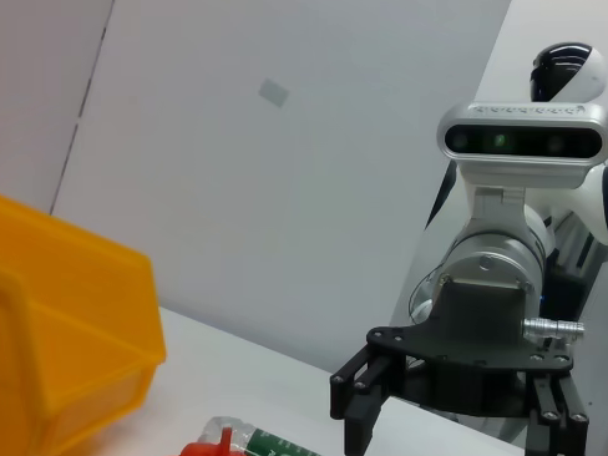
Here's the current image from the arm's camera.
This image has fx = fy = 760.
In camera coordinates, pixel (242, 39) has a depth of 83.0cm.
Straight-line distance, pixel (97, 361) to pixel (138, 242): 36.3cm.
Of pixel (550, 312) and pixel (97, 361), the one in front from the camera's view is pixel (97, 361).
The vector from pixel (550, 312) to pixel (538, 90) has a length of 62.5cm.
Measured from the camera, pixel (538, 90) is 216.1cm away.
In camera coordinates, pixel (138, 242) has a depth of 86.4cm.
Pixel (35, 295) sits 53.1cm from the camera.
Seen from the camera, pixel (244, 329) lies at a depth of 86.0cm.
